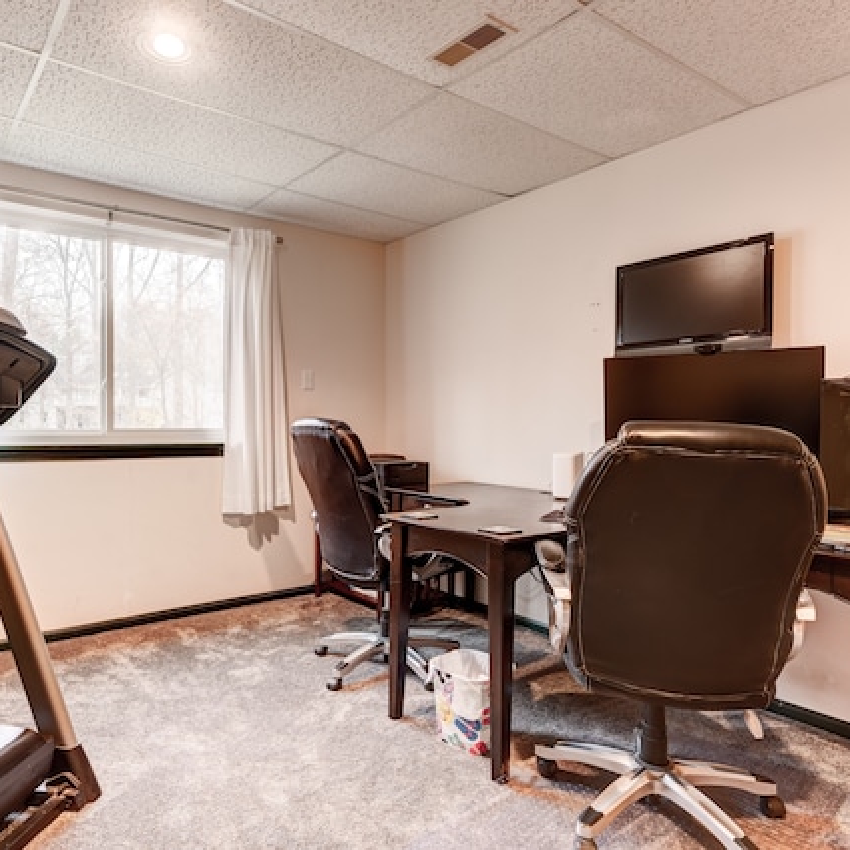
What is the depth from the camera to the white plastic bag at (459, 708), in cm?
215.0
